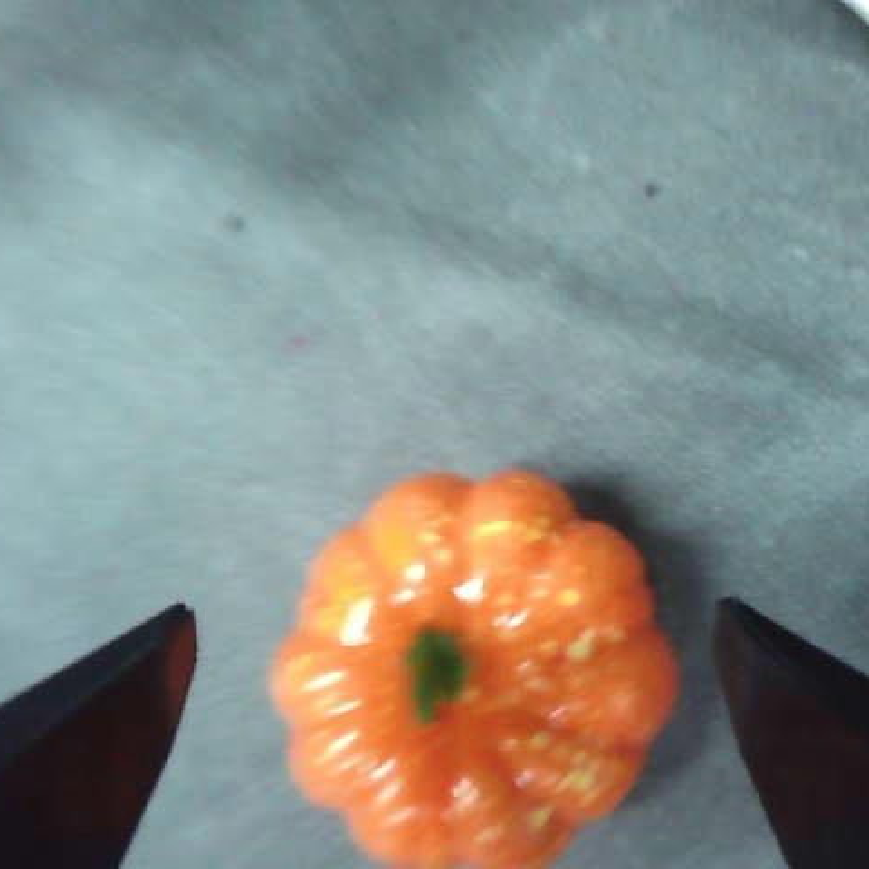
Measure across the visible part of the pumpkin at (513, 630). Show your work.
Real size ≈ 7.7 cm
Edge pixels: (339, 815), (611, 526)
Size in the image = √((611 - 339)² + (815 - 526)²) = 397 px
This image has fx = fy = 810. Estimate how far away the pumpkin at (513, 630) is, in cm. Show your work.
Depth = focal length × real size / size in the image = 810 × 7.7 / 397 = 15.7 cm
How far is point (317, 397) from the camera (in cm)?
23.2
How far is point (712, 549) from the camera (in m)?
0.201
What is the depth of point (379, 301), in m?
0.235
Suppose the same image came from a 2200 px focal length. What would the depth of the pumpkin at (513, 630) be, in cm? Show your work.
Depth = focal length × real size / size in the image = 2200 × 7.7 / 397 = 42.7 cm
